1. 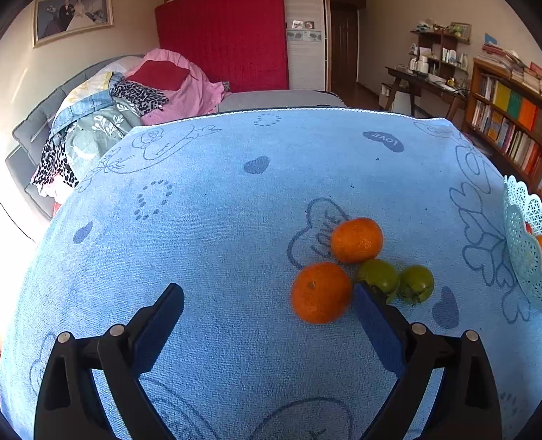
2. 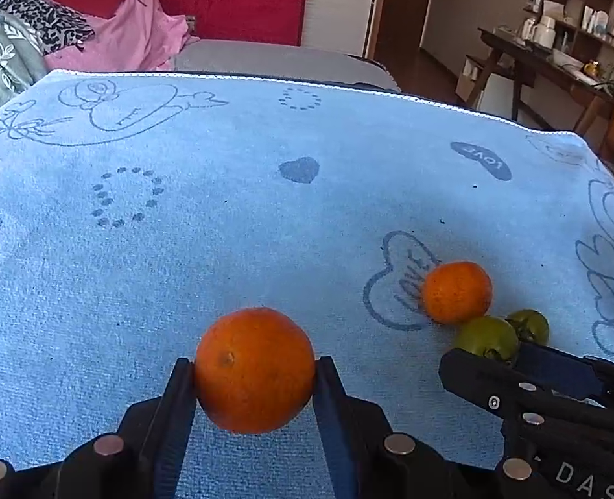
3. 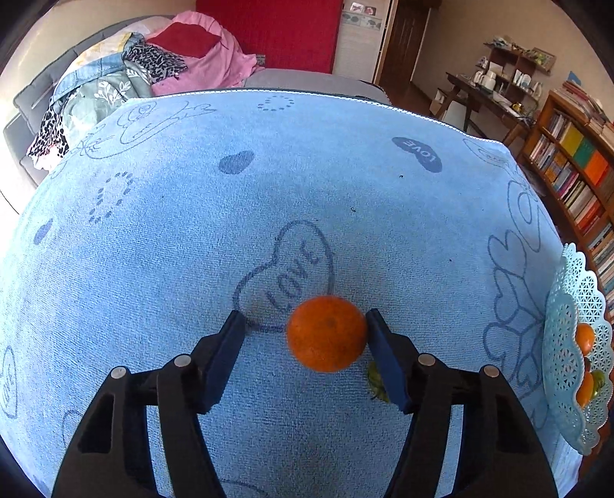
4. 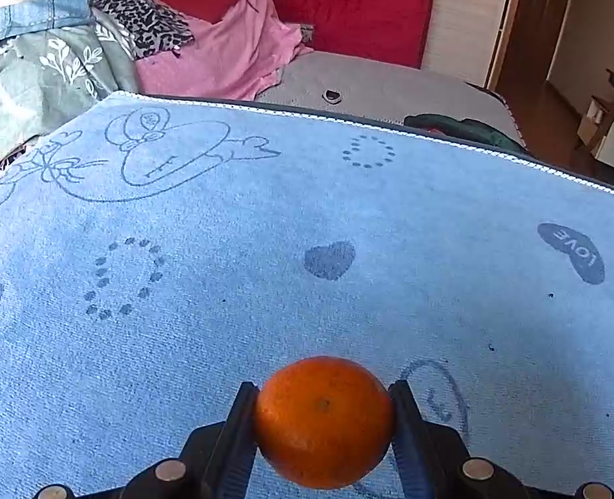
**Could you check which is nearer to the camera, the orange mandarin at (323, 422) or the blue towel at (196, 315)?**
The orange mandarin.

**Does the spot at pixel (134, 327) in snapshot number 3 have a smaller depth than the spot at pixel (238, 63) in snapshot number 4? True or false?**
True.

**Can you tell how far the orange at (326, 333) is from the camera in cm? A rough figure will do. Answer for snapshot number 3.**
About 10 cm.

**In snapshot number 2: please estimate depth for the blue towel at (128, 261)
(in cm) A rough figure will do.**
About 20 cm.

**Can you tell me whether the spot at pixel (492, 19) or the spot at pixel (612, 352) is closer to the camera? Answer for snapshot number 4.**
The spot at pixel (612, 352).

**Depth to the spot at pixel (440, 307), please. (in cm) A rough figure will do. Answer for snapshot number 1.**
About 12 cm.

